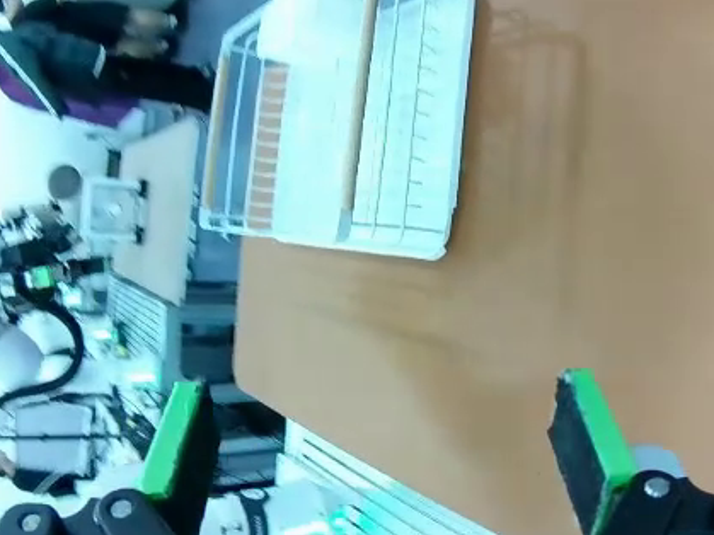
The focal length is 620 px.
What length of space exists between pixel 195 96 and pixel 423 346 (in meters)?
3.585

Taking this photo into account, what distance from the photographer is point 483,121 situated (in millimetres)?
638

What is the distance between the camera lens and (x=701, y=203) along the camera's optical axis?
1.387ft

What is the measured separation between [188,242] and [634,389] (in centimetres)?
161.1

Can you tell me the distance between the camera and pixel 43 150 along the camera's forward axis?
466.7 cm

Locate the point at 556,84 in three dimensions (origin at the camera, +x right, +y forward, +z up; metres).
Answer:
(0.190, 0.554, 0.175)

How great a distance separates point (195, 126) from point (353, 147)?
1.441 meters

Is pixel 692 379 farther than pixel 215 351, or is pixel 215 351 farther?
pixel 215 351

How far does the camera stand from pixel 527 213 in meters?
0.578

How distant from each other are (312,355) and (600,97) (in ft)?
1.843

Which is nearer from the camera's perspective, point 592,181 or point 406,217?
point 592,181

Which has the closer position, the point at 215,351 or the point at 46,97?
the point at 215,351

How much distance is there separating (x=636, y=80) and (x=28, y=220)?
818 mm

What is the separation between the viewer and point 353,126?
597mm

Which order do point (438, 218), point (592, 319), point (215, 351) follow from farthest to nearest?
point (215, 351), point (438, 218), point (592, 319)

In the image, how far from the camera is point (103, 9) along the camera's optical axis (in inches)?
175.99

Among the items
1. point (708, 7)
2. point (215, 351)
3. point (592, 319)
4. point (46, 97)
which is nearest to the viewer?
point (708, 7)

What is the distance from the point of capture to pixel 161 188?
2.157 metres

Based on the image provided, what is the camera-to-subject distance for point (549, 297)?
0.548 meters

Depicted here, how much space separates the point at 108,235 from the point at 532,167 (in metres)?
2.114

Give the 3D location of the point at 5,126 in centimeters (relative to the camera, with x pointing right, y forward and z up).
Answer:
(-290.8, 444.9, 112.5)

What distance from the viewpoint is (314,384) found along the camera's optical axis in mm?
893

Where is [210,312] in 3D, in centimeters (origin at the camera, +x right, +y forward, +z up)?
(-49.2, 204.0, -15.3)
